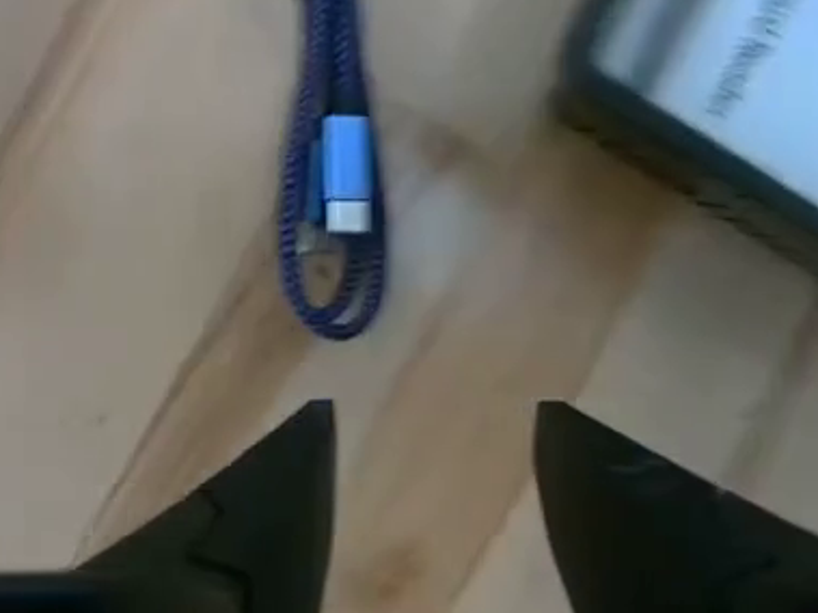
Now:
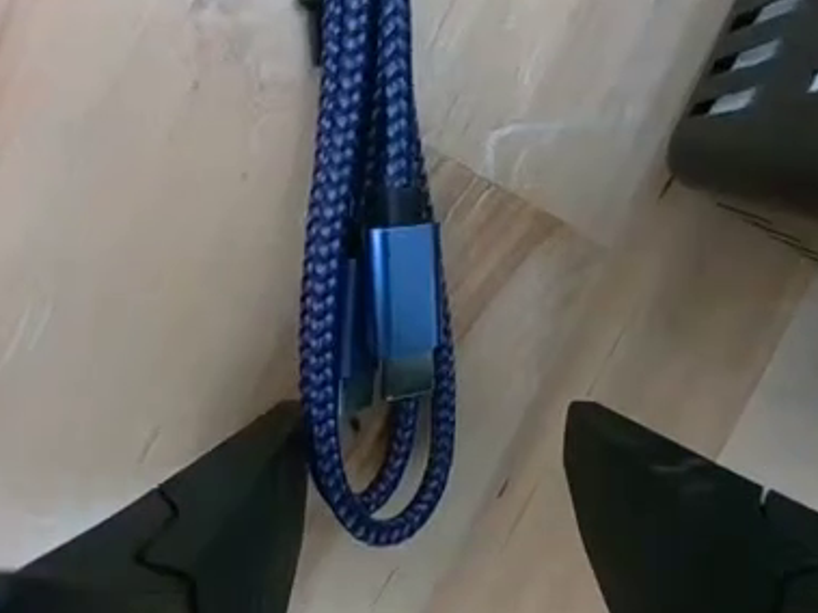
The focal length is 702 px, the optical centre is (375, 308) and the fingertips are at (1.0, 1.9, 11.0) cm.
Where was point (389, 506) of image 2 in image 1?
[343, 316]
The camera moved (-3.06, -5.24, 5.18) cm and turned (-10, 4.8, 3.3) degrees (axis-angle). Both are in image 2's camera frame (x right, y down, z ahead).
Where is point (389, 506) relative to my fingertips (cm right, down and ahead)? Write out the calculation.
Match in image 1: (343, 316)
Lens distortion: small
Corrected for the turn = (343, 316) rotated by (10, -4.8, -3.3) degrees = (280, 196)
Parallax in y = 196 - 506 = -310 px
Pixels from centre = 196 - 308 = -112 px
Depth = (focal length * move down - pixels from centre * move ahead) / parallax = (702 * (-5.24) - (-112) * 5.18) / (-310) = (-3678.48 - (-580.16)) / (-310) = -3098.32 / (-310) = 10.0 cm
Right of the camera = (x - centre x) * depth / focal length = (389 - 375) * 10.0 / 702 = 0.2 cm
Down from the camera = (y - centre y) * depth / focal length = (506 - 308) * 10.0 / 702 = 2.8 cm
From the fingertips = (right, down, depth) - fingertips = (0.2, 2.8, 10.0) - (1.0, 1.9, 11.0) = (-0.8, 0.9, -1.0) cm
Between the fingers? yes
